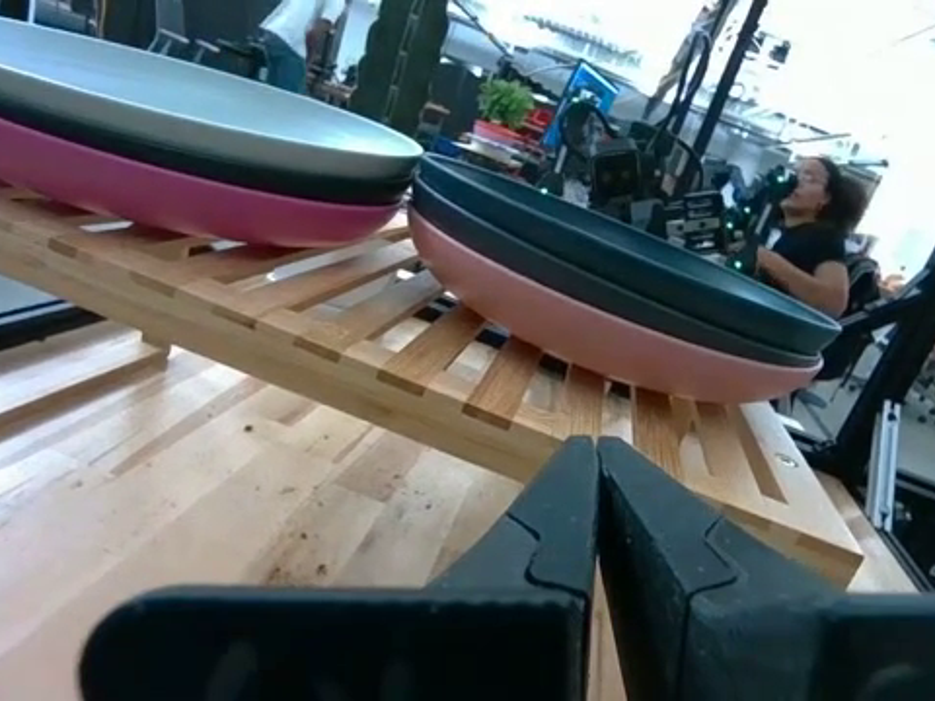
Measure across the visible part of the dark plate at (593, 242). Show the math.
Actual size ≈ 17.5 cm
Edge pixels: (419, 167), (826, 343)
Size in the image = √((826 − 419)² + (343 − 167)²) = 443 px
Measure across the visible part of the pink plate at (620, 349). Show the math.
Actual size ≈ 14.8 cm
Edge pixels: (422, 259), (777, 395)
Size in the image = √((777 − 422)² + (395 − 259)²) = 380 px
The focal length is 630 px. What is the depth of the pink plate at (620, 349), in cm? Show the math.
Depth = focal length × actual size / size in the image = 630 × 14.8 / 380 = 24.5 cm
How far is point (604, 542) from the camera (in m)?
0.09
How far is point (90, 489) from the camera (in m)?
0.35
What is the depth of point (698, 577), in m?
0.06
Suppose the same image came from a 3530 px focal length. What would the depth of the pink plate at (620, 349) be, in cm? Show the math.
Depth = focal length × actual size / size in the image = 3530 × 14.8 / 380 = 137.5 cm
